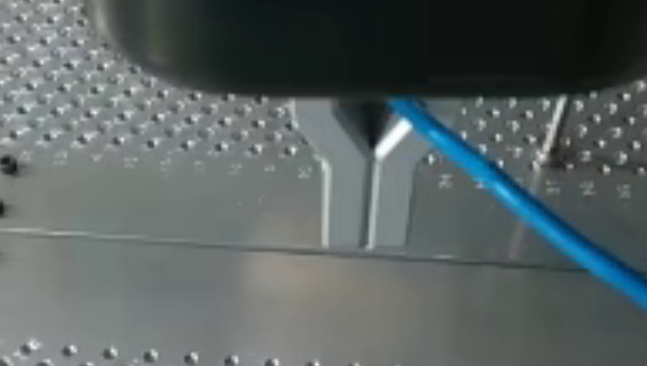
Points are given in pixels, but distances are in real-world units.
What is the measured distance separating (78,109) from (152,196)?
8.3 centimetres

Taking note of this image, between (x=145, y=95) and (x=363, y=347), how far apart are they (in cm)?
21.3

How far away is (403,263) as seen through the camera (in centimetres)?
54.0

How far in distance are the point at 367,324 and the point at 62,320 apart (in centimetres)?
15.3

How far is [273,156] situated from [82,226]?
0.115 m

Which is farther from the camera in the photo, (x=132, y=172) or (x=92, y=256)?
(x=132, y=172)

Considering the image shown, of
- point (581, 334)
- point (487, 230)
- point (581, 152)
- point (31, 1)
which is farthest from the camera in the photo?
point (31, 1)

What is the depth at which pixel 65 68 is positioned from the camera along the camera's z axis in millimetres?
622

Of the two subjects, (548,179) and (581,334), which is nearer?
(581,334)

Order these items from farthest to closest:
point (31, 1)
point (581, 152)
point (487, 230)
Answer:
1. point (31, 1)
2. point (581, 152)
3. point (487, 230)

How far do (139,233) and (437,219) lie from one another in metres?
0.162

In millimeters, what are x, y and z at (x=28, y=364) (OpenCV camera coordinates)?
(-143, 88, 491)

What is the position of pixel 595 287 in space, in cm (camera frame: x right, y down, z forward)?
(14.1, 5.4, 53.6)

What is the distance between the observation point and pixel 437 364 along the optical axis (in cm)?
50.2

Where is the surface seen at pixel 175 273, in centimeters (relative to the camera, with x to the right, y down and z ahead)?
(-7.7, 4.7, 52.9)

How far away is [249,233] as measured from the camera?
0.548 m

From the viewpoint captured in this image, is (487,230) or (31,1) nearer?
(487,230)

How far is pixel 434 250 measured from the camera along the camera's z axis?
54.7cm

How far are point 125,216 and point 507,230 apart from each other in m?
0.208

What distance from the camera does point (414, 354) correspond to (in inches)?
19.90

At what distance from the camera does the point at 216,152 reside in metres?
0.585

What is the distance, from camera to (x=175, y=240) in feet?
1.780

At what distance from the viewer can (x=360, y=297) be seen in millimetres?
526
